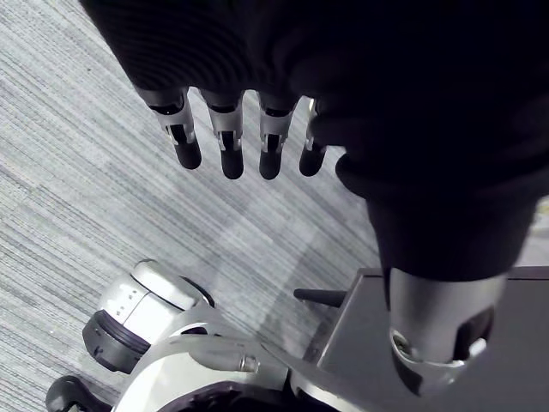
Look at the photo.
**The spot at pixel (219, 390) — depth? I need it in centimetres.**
13.1 cm

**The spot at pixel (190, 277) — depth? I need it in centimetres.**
61.5 cm

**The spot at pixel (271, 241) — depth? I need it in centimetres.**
70.5 cm

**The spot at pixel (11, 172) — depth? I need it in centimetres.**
49.8 cm

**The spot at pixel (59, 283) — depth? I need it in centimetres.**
51.6 cm

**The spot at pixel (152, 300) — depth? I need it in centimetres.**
27.2 cm

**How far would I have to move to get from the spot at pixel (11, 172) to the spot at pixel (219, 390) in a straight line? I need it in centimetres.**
63.8 cm

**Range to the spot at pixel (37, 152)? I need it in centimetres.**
51.8 cm

